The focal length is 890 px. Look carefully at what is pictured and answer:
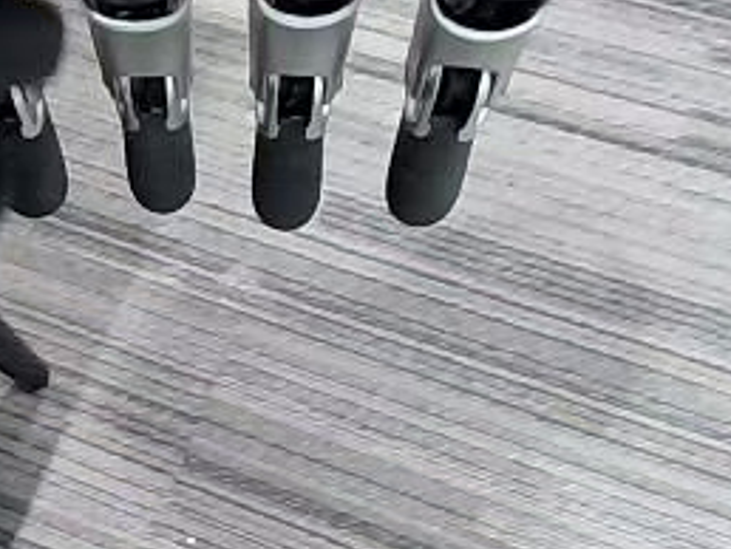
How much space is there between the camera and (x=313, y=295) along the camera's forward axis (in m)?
0.621

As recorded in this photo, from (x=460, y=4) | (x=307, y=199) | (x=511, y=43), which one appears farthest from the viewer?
(x=307, y=199)

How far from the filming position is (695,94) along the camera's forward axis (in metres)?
0.694

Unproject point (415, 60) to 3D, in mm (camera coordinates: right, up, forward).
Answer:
(7, 34, 157)

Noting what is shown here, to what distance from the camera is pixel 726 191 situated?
2.179ft

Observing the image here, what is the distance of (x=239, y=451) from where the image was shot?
0.572m

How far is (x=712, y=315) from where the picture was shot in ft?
2.052

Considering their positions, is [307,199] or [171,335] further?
[171,335]

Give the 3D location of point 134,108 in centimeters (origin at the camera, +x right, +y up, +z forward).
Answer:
(-4.4, 3.2, 17.3)

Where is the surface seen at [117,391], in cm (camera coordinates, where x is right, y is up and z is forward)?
(-16.7, -7.8, 58.5)

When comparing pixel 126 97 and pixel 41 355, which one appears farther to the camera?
pixel 41 355

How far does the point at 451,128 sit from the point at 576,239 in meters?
0.488

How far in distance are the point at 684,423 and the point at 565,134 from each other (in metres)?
0.218

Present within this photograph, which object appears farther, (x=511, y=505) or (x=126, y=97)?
(x=511, y=505)

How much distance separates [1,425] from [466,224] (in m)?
0.349

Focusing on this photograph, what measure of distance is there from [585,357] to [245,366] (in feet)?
0.729

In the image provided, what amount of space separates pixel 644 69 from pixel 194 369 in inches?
15.11

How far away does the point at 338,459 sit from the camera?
573mm

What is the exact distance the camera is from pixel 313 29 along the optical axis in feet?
0.538

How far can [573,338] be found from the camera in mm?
616

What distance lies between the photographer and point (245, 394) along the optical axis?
1.929 ft

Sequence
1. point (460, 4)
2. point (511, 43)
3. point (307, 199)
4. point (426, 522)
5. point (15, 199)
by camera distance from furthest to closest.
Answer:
point (426, 522) > point (307, 199) > point (15, 199) > point (511, 43) > point (460, 4)

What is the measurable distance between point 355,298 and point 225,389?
0.110 metres
